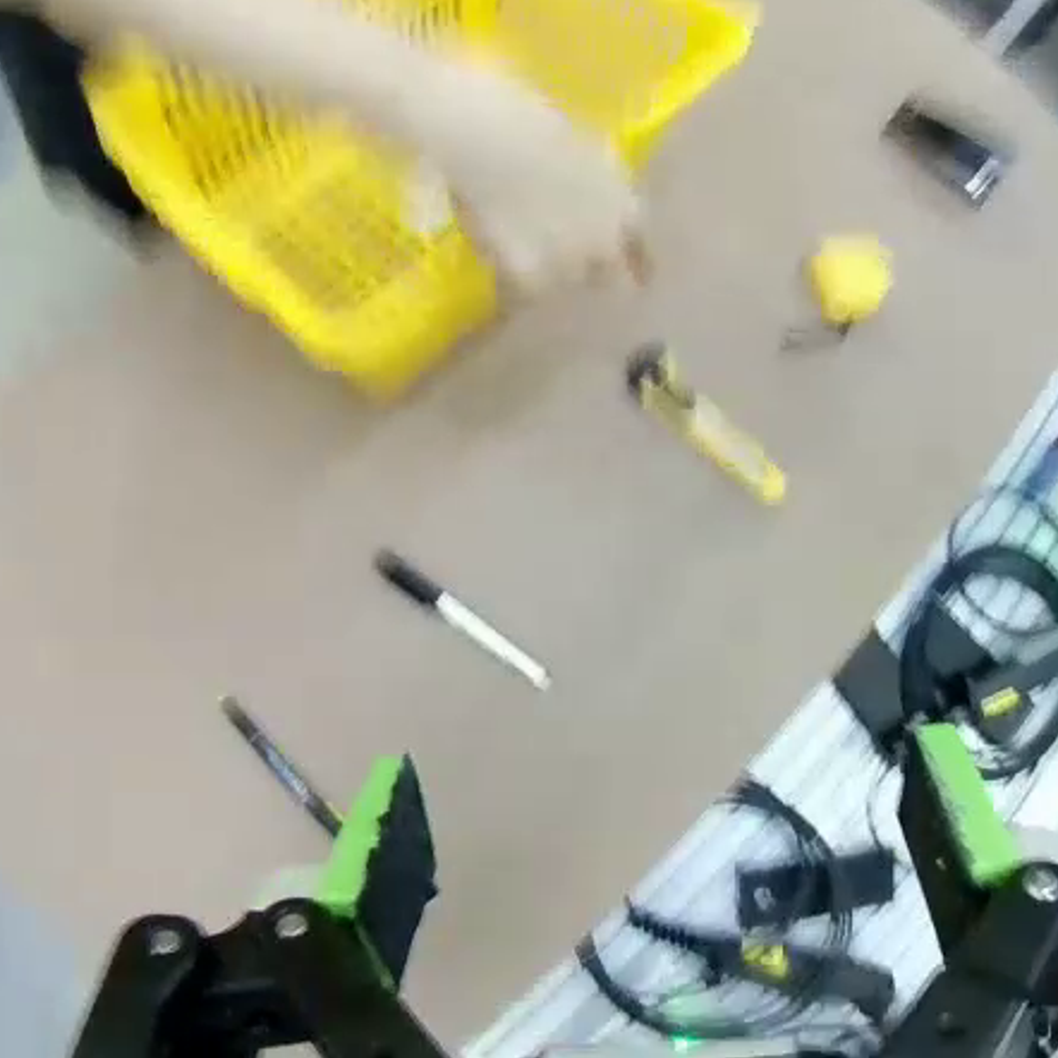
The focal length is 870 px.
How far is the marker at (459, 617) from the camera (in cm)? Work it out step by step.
True span ~ 14.3 cm
Endpoints: (376, 555), (548, 684)
Span in pixels = sqrt((548 - 376)**2 + (684 - 555)**2) = 215 px
Distance from the camera = focal length * true span / span in pixels = 870 * 14.3 / 215 = 57.9 cm
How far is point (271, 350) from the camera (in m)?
0.581
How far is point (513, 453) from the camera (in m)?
0.595
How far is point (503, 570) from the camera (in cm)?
57.6
